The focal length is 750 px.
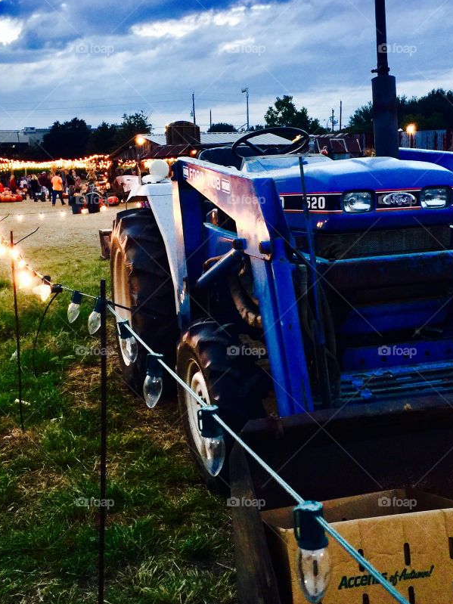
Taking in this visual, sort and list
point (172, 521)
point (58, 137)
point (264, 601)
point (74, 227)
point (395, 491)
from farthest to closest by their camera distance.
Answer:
point (58, 137) > point (74, 227) > point (172, 521) > point (395, 491) > point (264, 601)

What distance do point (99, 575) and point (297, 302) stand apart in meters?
1.39

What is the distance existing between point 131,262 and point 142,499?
1995 millimetres

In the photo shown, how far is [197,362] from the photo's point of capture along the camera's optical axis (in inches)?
147

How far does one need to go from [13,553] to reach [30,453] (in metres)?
1.14

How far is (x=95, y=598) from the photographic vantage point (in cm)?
310

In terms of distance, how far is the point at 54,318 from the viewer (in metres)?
7.73

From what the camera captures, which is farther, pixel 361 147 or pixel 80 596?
pixel 361 147

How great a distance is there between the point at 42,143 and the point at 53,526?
7296cm

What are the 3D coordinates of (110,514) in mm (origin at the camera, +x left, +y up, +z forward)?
(592, -1080, 3815)

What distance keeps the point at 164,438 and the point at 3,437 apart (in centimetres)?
107

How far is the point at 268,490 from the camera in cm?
300

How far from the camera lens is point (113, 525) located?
3651 mm

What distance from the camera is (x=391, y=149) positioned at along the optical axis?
434cm

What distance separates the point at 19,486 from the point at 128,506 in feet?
2.37

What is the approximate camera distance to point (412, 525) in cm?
261

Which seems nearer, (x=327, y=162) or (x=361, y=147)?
(x=327, y=162)

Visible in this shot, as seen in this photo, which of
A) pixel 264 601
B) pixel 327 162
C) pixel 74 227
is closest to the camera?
pixel 264 601

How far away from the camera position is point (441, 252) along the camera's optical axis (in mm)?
3616

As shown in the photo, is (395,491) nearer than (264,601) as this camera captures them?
No

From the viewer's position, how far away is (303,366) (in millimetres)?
3252

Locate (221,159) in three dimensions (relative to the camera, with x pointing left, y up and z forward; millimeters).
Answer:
(31, 962, 5089)

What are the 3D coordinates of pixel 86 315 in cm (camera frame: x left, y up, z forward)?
(148, -14, 795)
